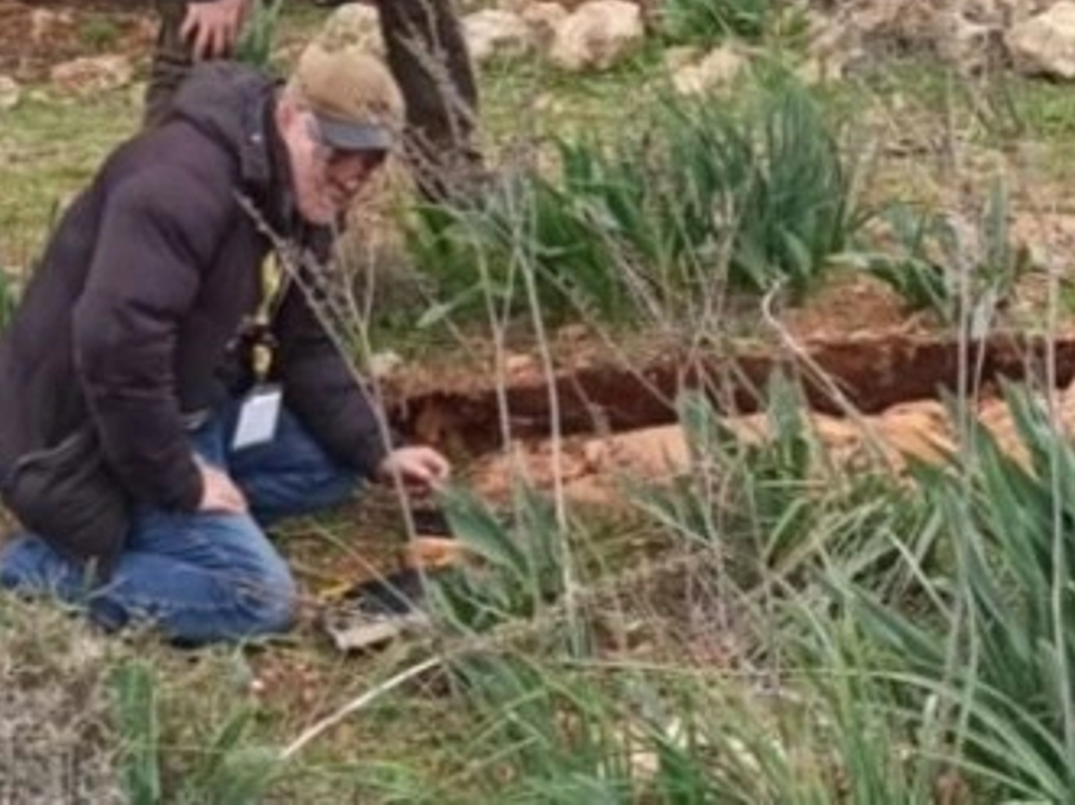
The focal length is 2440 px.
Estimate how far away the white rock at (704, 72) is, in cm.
677.9
